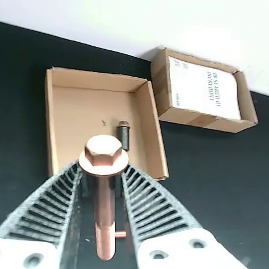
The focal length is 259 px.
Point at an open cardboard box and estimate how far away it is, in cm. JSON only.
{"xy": [70, 117], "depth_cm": 43.8}
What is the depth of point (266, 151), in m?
0.622
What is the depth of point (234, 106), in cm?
56.9
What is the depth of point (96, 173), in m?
0.114
